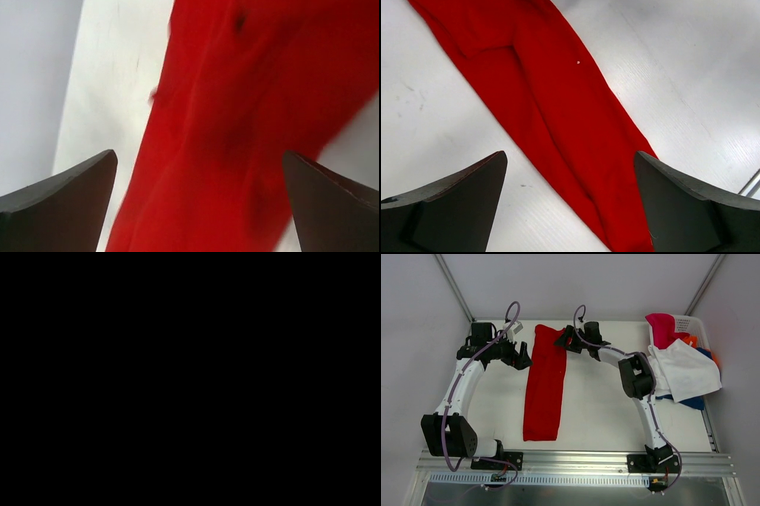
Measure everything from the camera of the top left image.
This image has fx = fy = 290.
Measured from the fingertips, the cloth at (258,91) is 6 cm away.
